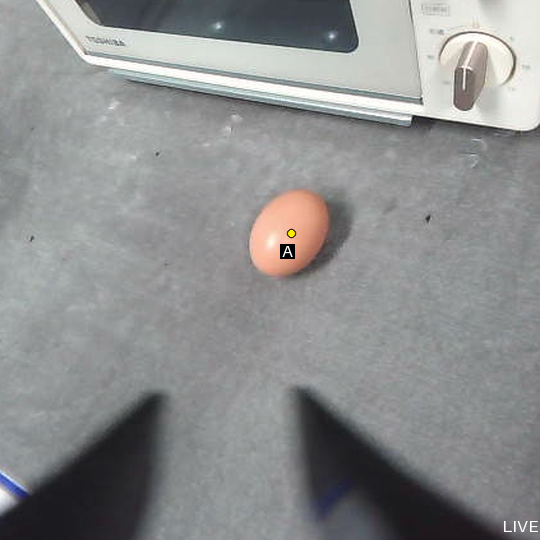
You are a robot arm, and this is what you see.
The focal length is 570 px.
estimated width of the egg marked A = 42 mm
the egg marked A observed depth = 339 mm
